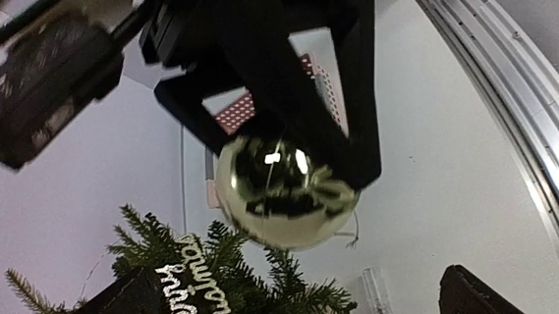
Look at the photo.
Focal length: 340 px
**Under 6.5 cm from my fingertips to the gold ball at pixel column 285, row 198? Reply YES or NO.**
YES

